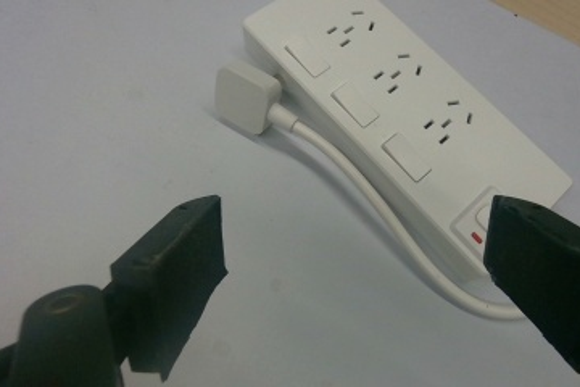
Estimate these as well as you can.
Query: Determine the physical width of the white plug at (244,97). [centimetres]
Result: Somewhere near 3.6 centimetres.
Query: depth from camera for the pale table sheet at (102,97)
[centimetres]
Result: It's 22.4 centimetres away.
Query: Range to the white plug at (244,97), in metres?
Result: The white plug at (244,97) sits about 0.203 metres away.
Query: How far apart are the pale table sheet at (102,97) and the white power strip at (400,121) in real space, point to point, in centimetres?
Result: Around 19.0 centimetres.
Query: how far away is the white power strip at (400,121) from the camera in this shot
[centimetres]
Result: 20.7 centimetres.
